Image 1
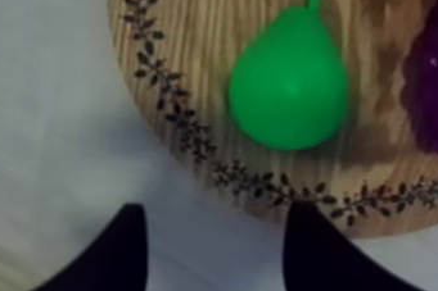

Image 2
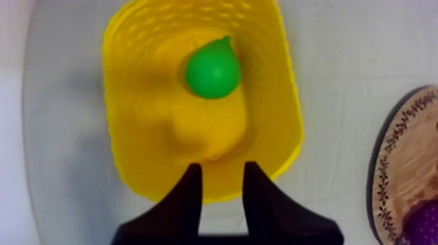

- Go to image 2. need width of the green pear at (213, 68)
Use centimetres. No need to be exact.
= 7
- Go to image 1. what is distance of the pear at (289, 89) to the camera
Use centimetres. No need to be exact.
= 26
